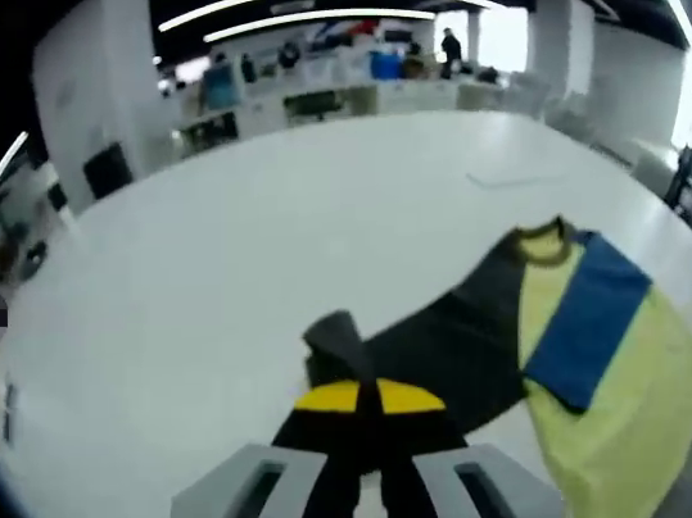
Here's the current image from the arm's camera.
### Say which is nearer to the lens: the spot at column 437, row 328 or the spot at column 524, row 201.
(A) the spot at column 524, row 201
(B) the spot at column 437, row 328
(B)

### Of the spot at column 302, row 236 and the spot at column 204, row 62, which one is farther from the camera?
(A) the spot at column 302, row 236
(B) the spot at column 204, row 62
(B)

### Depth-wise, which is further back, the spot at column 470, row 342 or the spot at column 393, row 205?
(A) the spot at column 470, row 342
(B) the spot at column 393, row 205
(B)

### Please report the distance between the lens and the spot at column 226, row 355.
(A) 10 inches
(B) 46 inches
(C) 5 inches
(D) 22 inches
(A)

